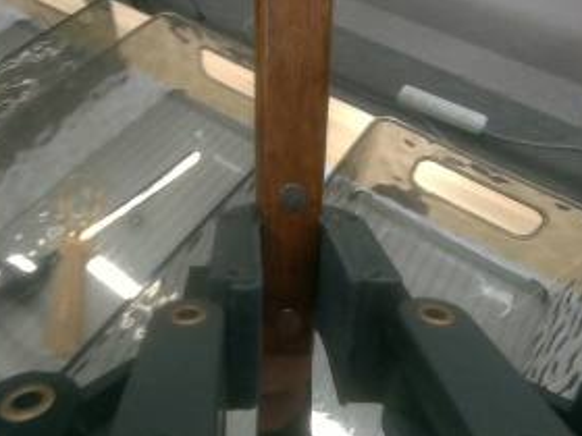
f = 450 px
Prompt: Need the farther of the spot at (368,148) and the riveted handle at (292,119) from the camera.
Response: The spot at (368,148).

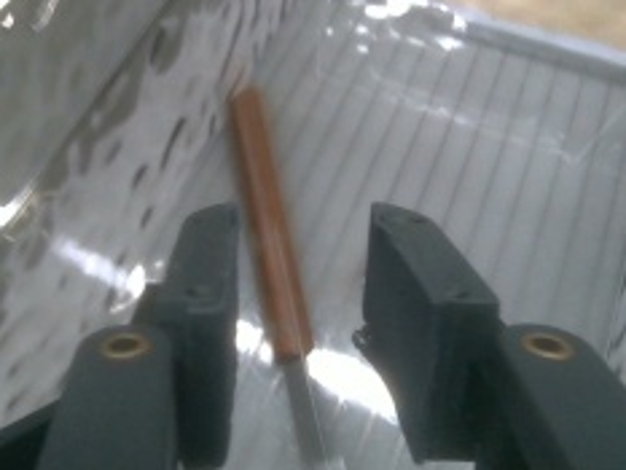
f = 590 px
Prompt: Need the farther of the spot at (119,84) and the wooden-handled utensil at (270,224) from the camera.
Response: The wooden-handled utensil at (270,224).

